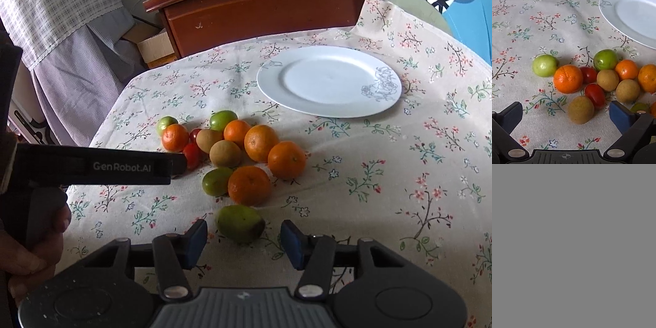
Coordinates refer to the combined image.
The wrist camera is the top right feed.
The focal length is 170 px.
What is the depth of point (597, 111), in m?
0.182
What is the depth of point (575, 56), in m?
0.237
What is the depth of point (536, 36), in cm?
26.3
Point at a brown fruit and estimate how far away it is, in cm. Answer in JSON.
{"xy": [580, 110], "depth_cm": 16.0}
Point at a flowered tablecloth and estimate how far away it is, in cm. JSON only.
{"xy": [526, 33], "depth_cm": 26.7}
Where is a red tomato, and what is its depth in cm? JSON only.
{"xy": [594, 96], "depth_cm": 17.9}
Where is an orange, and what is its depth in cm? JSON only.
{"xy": [568, 78], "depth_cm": 18.1}
